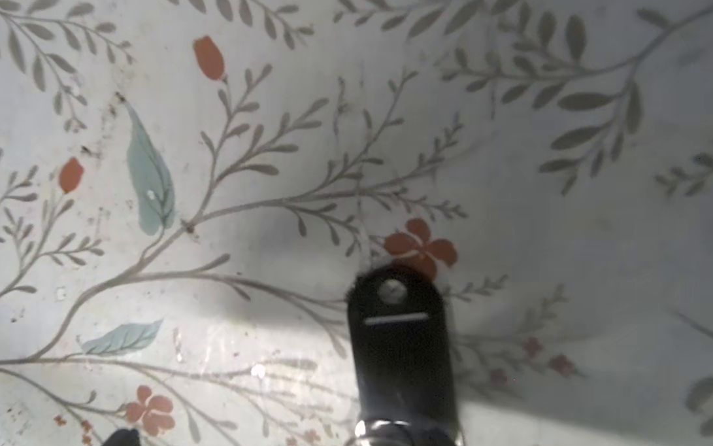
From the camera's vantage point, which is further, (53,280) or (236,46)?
(53,280)

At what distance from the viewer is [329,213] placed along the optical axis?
104mm

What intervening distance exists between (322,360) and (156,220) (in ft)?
0.181

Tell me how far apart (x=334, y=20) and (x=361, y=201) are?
0.038 m

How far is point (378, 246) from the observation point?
0.105m

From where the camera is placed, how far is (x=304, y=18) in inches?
3.67

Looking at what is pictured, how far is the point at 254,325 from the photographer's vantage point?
114 millimetres

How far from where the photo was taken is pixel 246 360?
11.7 centimetres

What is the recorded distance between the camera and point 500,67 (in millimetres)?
93

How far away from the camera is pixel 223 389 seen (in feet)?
0.393

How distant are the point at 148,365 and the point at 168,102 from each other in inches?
2.79

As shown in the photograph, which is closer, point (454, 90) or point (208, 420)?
point (454, 90)

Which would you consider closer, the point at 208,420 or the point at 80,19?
the point at 80,19

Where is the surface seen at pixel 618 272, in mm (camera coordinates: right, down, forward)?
(53, 9, 102)

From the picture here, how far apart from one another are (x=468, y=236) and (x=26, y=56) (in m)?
0.117

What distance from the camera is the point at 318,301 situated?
0.362ft

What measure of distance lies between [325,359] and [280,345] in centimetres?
1.2

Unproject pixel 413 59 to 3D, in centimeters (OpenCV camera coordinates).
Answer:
(1.1, -3.2, 9.4)

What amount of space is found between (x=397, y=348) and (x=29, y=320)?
0.110 metres

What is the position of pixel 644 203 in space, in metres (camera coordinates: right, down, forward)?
(0.055, -0.004, 0.098)

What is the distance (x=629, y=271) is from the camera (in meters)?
0.102
